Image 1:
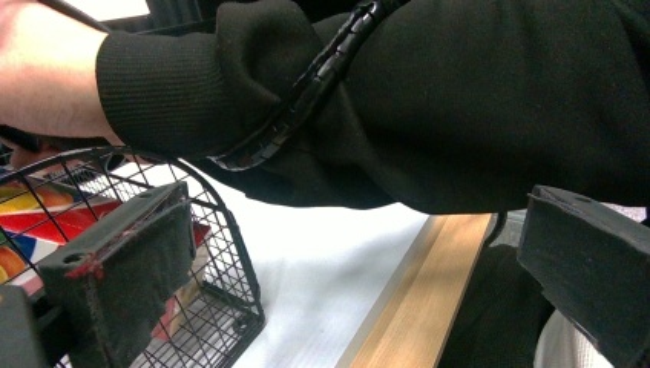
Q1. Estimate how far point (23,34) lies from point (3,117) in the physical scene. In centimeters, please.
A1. Roughly 3.8 cm.

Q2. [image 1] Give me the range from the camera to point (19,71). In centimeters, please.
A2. I'd estimate 13.6 cm.

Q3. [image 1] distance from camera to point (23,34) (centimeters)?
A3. I'd say 13.7 cm.

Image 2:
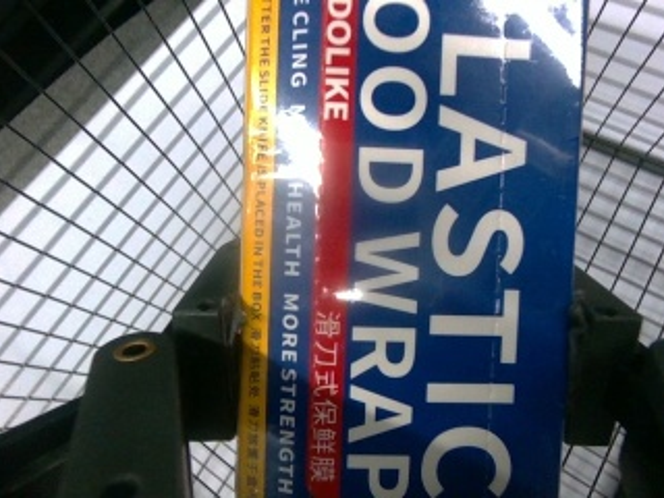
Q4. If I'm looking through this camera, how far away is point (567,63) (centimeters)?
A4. Its depth is about 6.1 cm.

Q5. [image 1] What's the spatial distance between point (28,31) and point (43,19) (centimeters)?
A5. approx 0.9 cm

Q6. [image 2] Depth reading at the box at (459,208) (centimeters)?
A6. Depth: 6.2 cm.

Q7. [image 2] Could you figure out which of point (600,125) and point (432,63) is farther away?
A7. Point (600,125).

